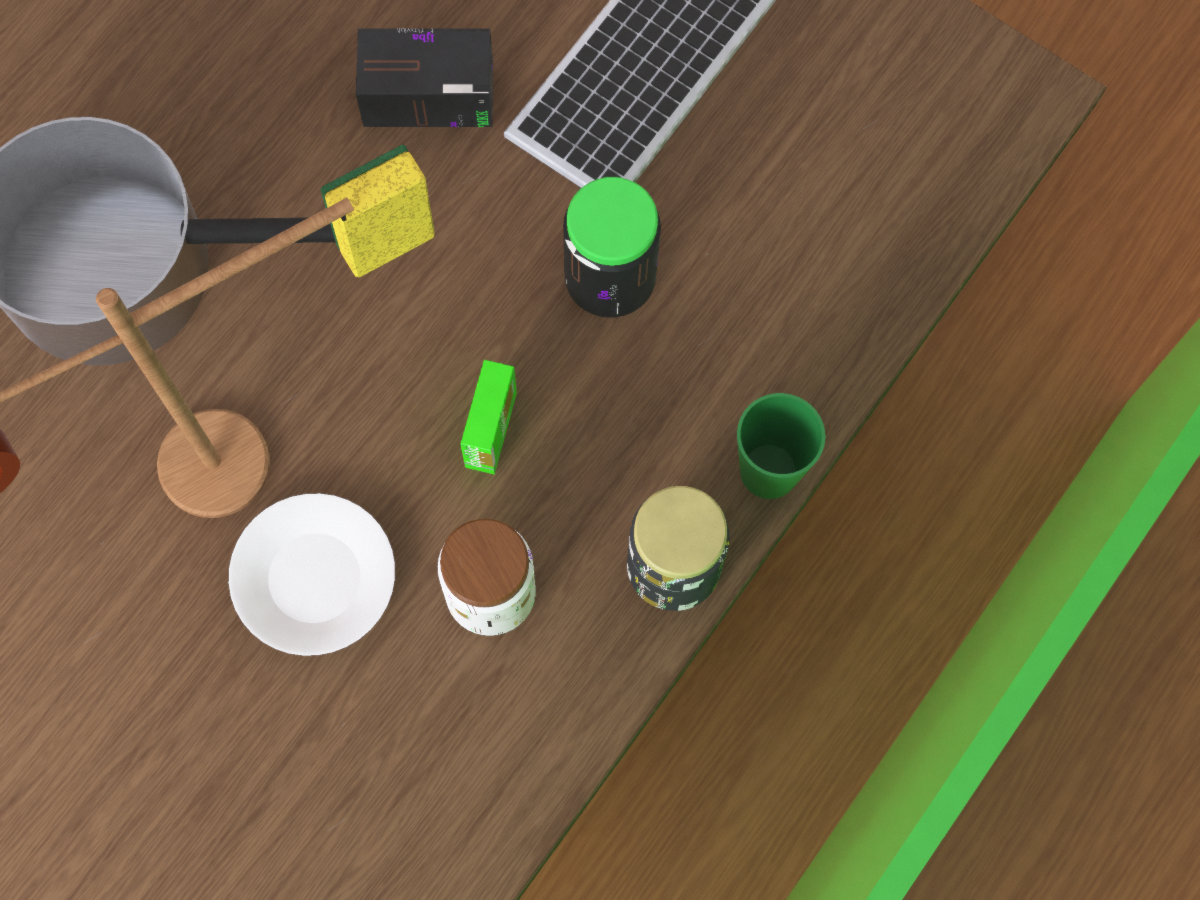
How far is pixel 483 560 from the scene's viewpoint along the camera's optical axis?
1.605m

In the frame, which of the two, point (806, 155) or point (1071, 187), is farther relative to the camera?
point (1071, 187)

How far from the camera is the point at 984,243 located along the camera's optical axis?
182.3 centimetres

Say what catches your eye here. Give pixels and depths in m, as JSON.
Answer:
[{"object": "cup", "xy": [778, 443], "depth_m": 1.752}, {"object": "box", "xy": [425, 77], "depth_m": 1.793}]

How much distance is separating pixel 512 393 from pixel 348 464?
0.164 m

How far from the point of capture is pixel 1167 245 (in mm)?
2490

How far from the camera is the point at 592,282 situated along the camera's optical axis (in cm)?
171.7

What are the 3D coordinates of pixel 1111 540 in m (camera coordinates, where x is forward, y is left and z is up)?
(1.380, -0.368, -0.065)

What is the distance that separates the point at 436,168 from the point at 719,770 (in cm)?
84.6

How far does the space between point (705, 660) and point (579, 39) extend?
0.813 meters

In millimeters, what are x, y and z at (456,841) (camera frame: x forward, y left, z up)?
(1656, 124, -338)

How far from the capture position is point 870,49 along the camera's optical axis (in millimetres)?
1882

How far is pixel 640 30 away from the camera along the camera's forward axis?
1869 millimetres

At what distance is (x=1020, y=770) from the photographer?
2290 mm

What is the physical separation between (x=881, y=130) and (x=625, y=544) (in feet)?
1.585

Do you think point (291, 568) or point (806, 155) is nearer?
point (291, 568)

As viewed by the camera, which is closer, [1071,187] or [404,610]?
[404,610]

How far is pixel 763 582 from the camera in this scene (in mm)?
2354
